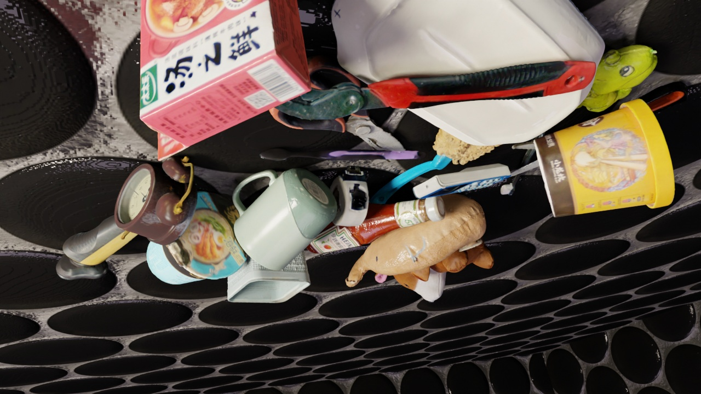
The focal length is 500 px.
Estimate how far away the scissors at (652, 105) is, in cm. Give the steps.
Opposite edges: (529, 150), (684, 92)
Physical size across the view ≈ 20.7 cm
Size in pixels = sqrt((684 - 529)^2 + (150 - 92)^2) = 165 px
Depth = focal length * physical size / size in pixels = 500 * 20.7 / 165 = 62.7 cm
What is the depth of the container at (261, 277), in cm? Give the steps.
Opposite edges: (227, 285), (308, 274)
Physical size across the view ≈ 11.3 cm
Size in pixels = sqrt((308 - 227)^2 + (285 - 274)^2) = 82 px
Depth = focal length * physical size / size in pixels = 500 * 11.3 / 82 = 68.9 cm
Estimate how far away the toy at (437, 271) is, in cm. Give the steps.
Opposite edges: (407, 288), (491, 253)
Physical size across the view ≈ 15.6 cm
Size in pixels = sqrt((491 - 407)^2 + (288 - 253)^2) = 91 px
Depth = focal length * physical size / size in pixels = 500 * 15.6 / 91 = 85.7 cm
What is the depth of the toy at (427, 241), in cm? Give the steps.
Opposite edges: (351, 268), (485, 231)
Physical size across the view ≈ 19.8 cm
Size in pixels = sqrt((485 - 351)^2 + (268 - 231)^2) = 139 px
Depth = focal length * physical size / size in pixels = 500 * 19.8 / 139 = 71.2 cm
